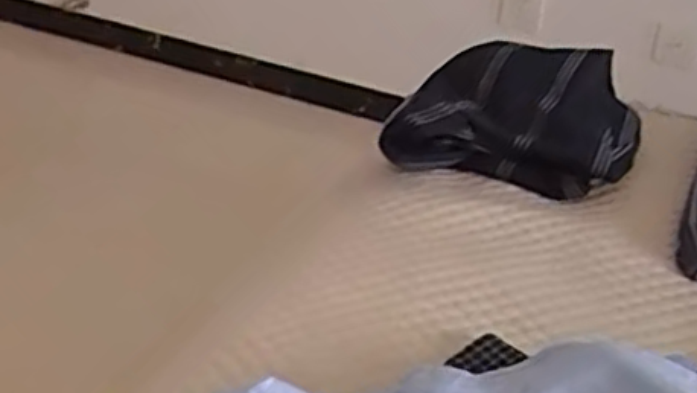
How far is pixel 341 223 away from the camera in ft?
3.126

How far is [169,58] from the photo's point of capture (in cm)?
239.8

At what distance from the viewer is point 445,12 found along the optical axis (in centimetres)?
199.3

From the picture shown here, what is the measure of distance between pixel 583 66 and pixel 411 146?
0.879 feet

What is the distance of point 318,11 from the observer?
87.94 inches

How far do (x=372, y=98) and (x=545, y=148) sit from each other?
1259mm

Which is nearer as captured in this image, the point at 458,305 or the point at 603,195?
the point at 458,305

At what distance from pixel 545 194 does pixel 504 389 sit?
1.313 ft

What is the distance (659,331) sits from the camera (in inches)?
31.75

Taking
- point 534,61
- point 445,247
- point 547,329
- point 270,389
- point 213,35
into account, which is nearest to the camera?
point 270,389

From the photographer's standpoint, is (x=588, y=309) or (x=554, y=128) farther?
(x=554, y=128)

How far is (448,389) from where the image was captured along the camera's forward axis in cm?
62.3

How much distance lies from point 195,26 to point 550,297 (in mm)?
1699

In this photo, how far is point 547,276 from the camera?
0.866 metres

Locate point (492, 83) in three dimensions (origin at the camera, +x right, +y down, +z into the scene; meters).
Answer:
(0.169, -0.133, 1.076)

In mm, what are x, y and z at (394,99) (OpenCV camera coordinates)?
(110, -228, 2185)

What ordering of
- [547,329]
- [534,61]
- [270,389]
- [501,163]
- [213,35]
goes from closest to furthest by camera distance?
[270,389], [547,329], [501,163], [534,61], [213,35]

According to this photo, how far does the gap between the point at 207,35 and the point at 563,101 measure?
4.816ft

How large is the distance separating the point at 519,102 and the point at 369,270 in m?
0.310

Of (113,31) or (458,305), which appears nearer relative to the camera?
(458,305)

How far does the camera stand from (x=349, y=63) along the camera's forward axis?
224.4 cm

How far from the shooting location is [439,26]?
2.026m

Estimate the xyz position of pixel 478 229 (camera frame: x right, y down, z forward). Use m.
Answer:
(0.130, 0.033, 0.920)
